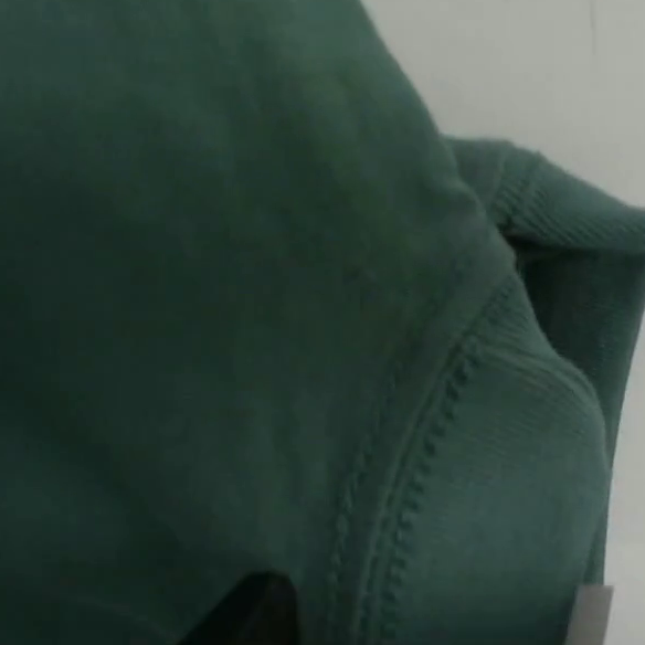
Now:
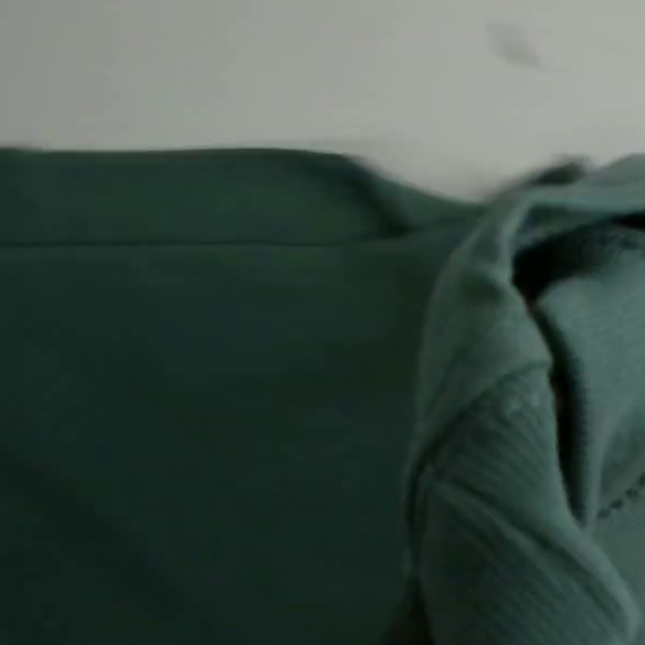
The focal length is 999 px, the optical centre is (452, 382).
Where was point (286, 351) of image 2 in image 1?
out of view
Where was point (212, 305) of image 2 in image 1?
out of view
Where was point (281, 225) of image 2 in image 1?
out of view
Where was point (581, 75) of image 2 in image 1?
out of view
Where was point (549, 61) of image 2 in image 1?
out of view
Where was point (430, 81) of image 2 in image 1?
out of view
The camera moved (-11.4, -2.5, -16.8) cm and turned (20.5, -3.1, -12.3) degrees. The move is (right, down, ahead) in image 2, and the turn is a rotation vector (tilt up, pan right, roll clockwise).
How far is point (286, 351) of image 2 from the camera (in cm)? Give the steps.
In image 1: out of view, so can't triangulate
Depth by eye ≈ 31.9 cm
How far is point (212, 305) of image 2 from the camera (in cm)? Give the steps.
In image 1: out of view, so can't triangulate
Depth by eye ≈ 32.5 cm
